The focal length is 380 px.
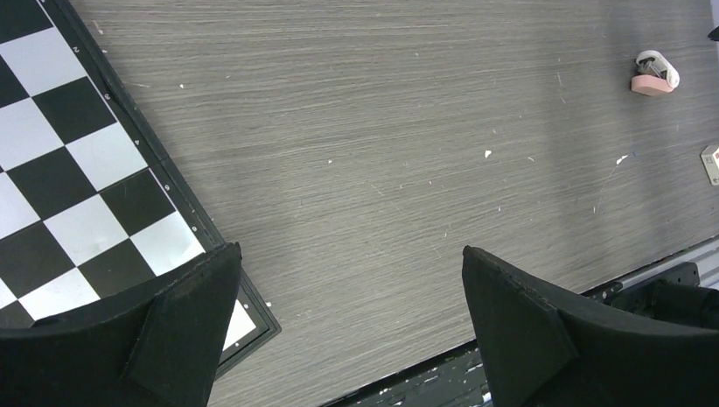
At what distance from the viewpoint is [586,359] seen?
6.9 cm

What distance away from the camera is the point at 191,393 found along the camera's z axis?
0.10 meters

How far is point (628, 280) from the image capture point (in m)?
0.51

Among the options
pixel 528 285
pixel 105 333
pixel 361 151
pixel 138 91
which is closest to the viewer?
pixel 105 333

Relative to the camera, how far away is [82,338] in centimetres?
6.2

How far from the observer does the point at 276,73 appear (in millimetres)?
325

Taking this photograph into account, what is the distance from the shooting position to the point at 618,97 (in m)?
0.51

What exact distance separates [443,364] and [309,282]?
168 mm

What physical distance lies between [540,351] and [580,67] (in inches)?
19.96

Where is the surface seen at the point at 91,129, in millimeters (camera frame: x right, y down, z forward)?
(-181, -50, 252)

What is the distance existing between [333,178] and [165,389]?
264 millimetres

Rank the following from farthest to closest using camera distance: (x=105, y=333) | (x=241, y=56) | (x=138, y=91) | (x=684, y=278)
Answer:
1. (x=684, y=278)
2. (x=241, y=56)
3. (x=138, y=91)
4. (x=105, y=333)

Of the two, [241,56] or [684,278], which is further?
[684,278]

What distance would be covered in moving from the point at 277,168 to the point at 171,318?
0.24 meters

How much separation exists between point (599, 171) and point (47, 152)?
572 mm

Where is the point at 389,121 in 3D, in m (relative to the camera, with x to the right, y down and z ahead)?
(0.029, -0.080, 0.368)

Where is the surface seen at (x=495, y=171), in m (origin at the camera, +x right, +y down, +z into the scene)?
(0.150, -0.035, 0.419)

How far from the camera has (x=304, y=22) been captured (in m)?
0.34

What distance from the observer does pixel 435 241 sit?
0.39 m

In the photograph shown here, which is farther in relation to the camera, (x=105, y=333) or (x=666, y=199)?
(x=666, y=199)

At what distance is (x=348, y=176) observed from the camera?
349mm

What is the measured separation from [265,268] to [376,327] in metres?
0.12

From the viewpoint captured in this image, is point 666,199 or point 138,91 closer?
point 138,91
